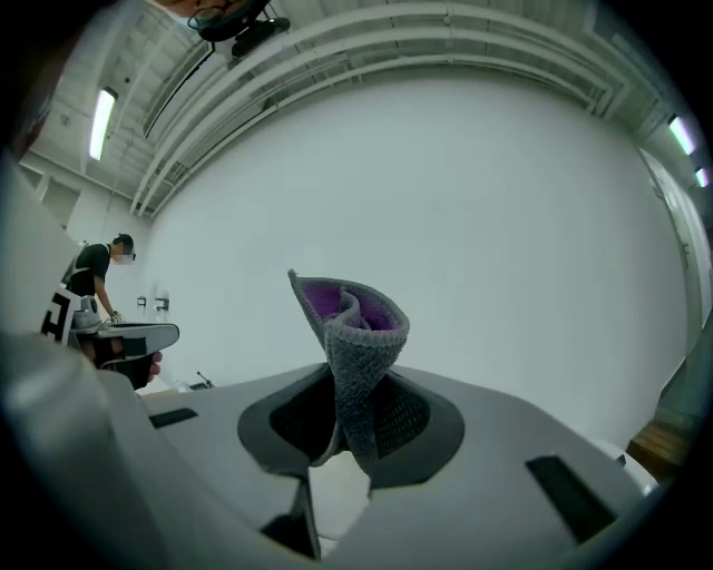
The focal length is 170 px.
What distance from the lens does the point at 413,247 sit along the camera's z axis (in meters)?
0.49

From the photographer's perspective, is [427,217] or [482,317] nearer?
[482,317]

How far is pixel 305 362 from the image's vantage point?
0.51m

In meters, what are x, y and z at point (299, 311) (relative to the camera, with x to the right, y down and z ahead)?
(-0.199, 0.100, 0.554)

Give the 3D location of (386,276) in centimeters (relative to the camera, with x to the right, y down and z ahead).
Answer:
(8.7, -1.6, 49.9)

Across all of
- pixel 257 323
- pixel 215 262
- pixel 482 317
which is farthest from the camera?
pixel 215 262

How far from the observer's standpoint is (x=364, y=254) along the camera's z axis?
53.2 centimetres

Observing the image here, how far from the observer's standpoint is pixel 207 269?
29.85 inches

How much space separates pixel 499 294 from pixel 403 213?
38.7cm

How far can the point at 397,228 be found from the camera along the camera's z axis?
518 millimetres

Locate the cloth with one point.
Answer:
(354, 328)

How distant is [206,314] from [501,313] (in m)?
1.24

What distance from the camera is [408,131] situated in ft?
1.93

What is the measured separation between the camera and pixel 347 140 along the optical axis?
66.7cm

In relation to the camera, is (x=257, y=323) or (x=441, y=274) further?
(x=257, y=323)

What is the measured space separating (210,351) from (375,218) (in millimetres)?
987

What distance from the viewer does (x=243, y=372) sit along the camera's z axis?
57.0 centimetres

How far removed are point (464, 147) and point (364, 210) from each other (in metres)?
0.51
